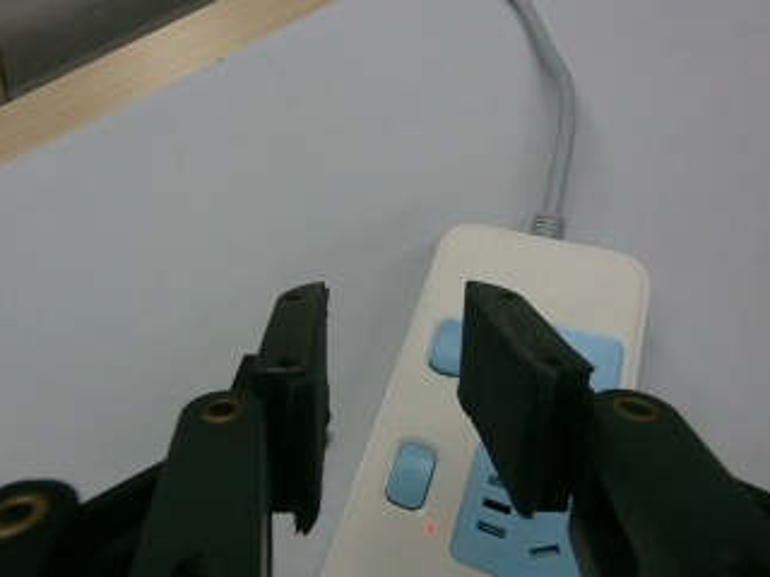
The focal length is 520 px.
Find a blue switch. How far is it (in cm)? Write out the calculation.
Position in the image: (412, 472)
Edge pixels: (401, 507), (421, 445)
Size in pixels = √((421 - 401)² + (507 - 445)²) = 65 px
Real size ≈ 1.9 cm
Distance from the camera = focal length × real size / size in pixels = 520 × 1.9 / 65 = 15.2 cm
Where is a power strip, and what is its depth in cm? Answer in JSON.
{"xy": [434, 522], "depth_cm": 14.8}
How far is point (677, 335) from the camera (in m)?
0.190
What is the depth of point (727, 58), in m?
0.250
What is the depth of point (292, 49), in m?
0.310
